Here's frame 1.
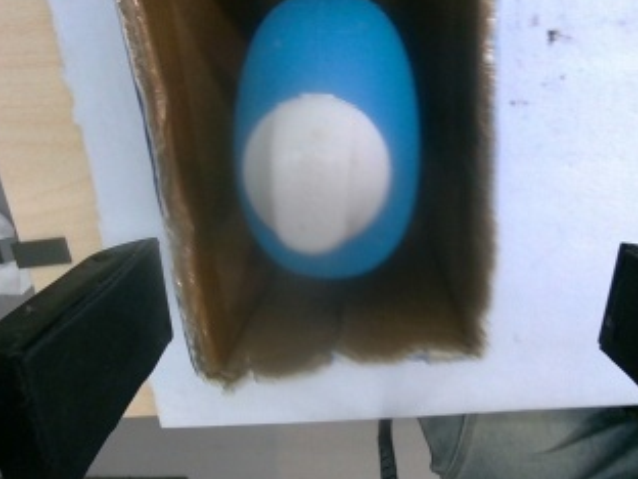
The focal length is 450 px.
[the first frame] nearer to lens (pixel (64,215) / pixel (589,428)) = pixel (64,215)
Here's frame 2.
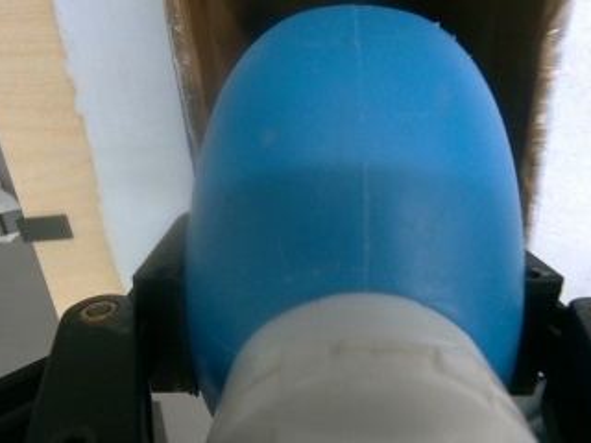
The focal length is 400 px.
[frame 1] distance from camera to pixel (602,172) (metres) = 0.27
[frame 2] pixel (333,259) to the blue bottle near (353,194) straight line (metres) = 0.01
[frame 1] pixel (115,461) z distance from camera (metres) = 1.19
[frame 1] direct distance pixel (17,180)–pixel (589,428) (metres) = 0.58
